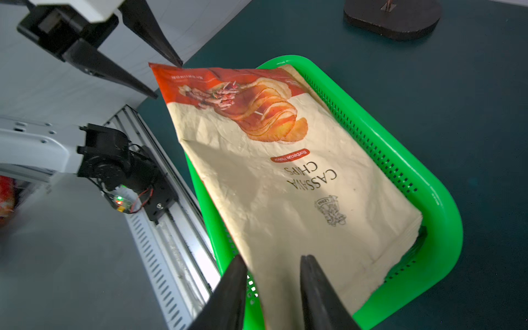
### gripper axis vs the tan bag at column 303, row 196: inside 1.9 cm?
No.

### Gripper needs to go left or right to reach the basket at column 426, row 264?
Right.

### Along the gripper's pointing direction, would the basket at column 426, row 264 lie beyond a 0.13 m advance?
No.

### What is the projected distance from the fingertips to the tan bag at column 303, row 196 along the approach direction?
73 mm.

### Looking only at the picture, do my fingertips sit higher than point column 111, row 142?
No.

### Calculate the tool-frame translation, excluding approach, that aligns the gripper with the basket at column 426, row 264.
159 mm right and 85 mm down.

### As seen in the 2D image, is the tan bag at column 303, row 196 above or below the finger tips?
Above.

